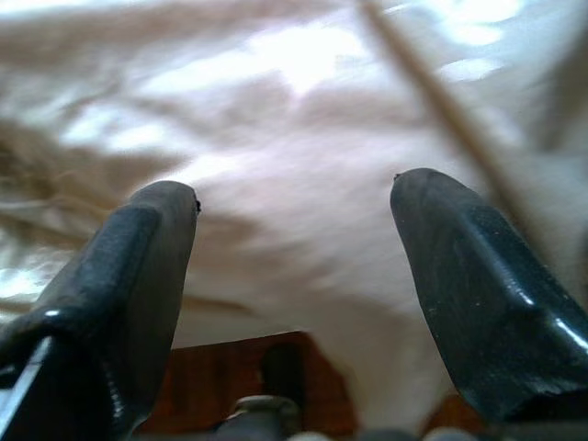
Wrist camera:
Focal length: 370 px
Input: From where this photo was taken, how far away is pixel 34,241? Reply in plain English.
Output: The z-distance from the camera to pixel 34,241 is 11.0 inches.
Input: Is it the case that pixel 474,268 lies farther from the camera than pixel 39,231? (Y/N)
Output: N
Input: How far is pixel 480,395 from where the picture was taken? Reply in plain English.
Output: Pixel 480,395 appears at a camera distance of 2.5 inches.
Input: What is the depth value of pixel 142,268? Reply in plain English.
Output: The distance from the camera to pixel 142,268 is 2.4 inches.
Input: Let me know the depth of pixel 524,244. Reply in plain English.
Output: Measured from the camera, pixel 524,244 is 2.4 inches away.
